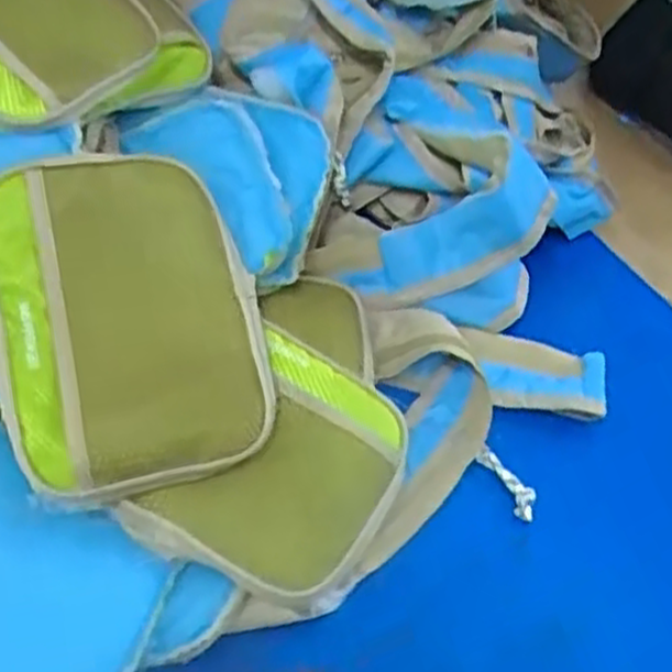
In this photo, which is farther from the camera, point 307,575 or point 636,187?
point 636,187

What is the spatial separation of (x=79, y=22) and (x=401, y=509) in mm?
458

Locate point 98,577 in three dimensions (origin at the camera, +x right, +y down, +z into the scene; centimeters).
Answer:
(-11.8, 12.1, 45.1)

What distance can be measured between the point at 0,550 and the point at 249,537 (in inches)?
4.86

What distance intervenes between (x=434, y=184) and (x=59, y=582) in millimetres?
338

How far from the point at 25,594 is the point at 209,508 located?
9.6cm

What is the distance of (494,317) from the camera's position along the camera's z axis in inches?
23.54

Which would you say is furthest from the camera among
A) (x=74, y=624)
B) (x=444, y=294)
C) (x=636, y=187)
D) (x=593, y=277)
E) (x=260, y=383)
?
(x=636, y=187)

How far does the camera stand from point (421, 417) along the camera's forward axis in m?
0.554

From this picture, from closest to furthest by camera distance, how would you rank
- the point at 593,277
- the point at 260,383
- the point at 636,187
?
the point at 260,383
the point at 593,277
the point at 636,187

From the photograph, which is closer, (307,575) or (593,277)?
(307,575)

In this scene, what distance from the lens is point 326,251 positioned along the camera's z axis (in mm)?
576

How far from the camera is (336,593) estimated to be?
1.548 ft

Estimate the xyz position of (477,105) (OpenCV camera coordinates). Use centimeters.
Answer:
(10.5, -17.1, 64.0)

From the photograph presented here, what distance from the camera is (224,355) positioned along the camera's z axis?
1.587 ft

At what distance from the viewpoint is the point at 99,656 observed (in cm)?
43.3

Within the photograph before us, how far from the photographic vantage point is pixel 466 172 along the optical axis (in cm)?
56.6

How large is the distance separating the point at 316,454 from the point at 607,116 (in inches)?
21.07

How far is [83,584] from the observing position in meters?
0.449

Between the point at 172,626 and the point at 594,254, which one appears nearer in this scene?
the point at 172,626

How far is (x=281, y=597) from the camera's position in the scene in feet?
1.516

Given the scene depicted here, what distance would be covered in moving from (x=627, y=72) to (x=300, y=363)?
0.528 m

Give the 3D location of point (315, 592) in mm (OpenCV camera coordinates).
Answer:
(-11, 133, 463)
